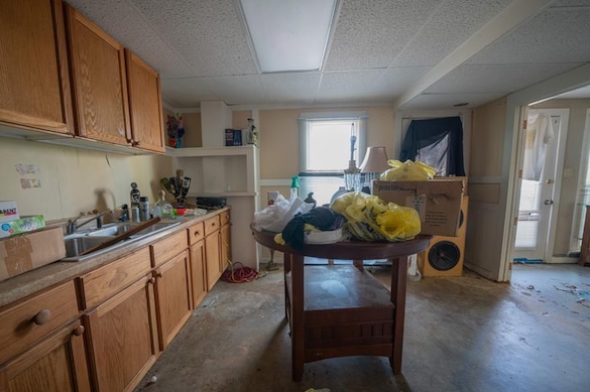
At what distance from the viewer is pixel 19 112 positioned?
979mm

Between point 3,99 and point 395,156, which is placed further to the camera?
point 395,156

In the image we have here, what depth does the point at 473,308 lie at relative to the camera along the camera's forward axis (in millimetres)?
2136

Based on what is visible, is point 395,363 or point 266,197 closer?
point 395,363

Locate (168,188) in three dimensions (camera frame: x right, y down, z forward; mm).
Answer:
(-1475, -78, 2564)

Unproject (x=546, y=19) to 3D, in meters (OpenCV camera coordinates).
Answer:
(1.45, -1.02, 1.41)

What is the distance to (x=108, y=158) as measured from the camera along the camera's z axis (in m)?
1.89

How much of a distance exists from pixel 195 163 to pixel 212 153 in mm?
417

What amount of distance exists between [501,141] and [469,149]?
1.44 feet

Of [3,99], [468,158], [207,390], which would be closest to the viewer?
[3,99]

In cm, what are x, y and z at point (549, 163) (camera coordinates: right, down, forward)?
(334, -42, 313)

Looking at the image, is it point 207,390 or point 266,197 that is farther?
point 266,197

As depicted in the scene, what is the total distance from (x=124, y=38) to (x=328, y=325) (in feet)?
7.73

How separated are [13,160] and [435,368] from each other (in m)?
2.85

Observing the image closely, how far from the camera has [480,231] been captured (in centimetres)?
294

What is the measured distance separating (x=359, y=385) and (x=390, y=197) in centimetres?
115

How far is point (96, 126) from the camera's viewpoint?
1377mm

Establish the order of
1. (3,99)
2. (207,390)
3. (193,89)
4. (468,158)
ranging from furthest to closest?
(468,158) > (193,89) > (207,390) > (3,99)

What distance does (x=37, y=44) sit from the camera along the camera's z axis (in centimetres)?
107

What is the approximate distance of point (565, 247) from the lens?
10.5 ft

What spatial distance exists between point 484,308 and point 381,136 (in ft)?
7.21

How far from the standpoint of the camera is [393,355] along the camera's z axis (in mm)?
1418

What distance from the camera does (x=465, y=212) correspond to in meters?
2.81
